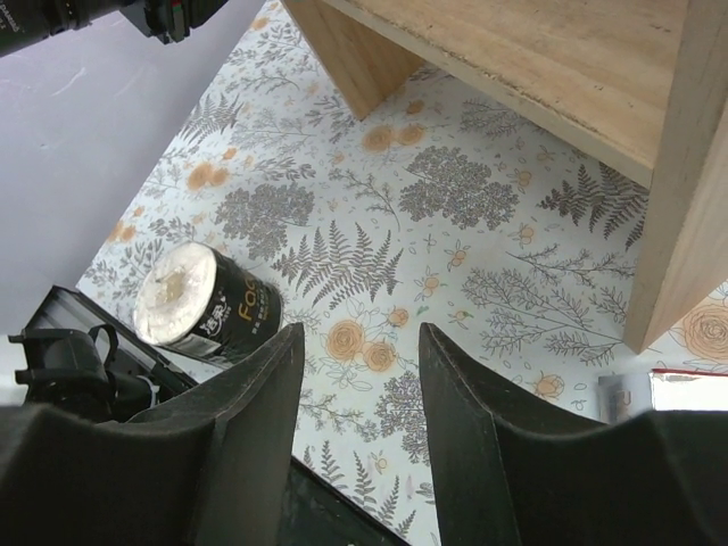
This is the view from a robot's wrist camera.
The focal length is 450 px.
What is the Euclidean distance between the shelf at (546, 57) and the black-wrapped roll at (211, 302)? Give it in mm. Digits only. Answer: 307
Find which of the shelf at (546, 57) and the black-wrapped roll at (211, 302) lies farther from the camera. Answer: black-wrapped roll
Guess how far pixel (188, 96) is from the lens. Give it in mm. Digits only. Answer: 746
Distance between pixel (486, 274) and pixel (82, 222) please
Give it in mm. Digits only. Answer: 614
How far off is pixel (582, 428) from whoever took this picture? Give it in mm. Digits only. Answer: 66
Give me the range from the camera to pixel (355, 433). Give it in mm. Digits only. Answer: 385
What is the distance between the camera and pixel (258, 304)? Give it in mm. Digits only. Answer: 435
